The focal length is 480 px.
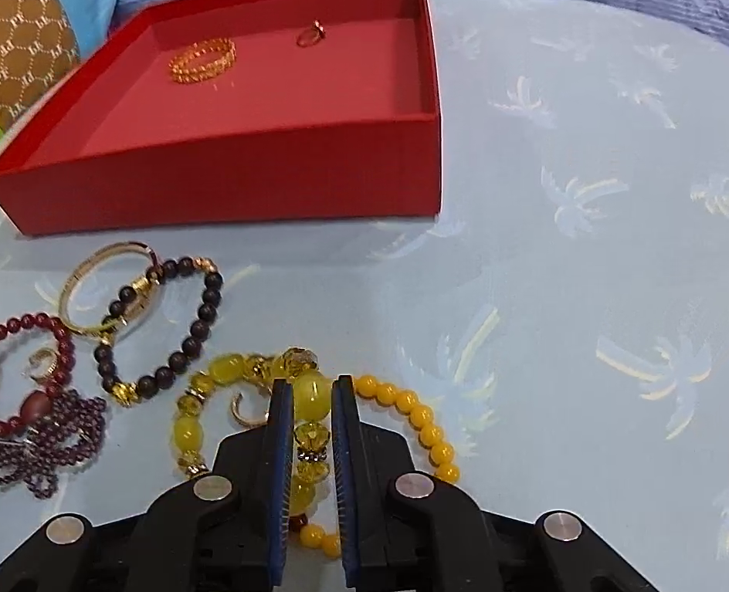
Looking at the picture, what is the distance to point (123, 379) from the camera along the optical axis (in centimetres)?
17.5

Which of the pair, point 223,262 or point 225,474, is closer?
point 225,474

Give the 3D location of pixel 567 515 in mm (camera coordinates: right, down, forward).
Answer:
(35, 37, 70)

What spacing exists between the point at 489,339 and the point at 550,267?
0.043m

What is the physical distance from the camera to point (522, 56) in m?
0.289

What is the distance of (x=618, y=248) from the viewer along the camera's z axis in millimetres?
187

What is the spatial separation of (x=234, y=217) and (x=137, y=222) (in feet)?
0.181

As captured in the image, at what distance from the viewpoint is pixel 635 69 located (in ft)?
0.901

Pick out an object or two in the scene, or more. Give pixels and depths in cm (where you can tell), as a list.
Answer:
- gold chain ring (201, 60)
- orange bead bracelet (420, 423)
- yellow bead bracelet (312, 400)
- round table (659, 299): 17.0 cm
- small ring (313, 33)
- dark red bead bracelet (18, 334)

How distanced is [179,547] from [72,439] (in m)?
0.131

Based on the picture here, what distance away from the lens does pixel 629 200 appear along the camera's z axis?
20.2 centimetres

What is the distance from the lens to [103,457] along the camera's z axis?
0.155m

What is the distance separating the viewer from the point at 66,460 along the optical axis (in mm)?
149

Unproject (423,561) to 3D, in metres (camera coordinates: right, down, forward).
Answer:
(0.010, 0.042, 0.067)

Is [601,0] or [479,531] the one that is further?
[601,0]

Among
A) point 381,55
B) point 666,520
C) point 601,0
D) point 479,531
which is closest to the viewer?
point 479,531

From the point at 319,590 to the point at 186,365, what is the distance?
98 mm

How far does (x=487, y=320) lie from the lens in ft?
0.573
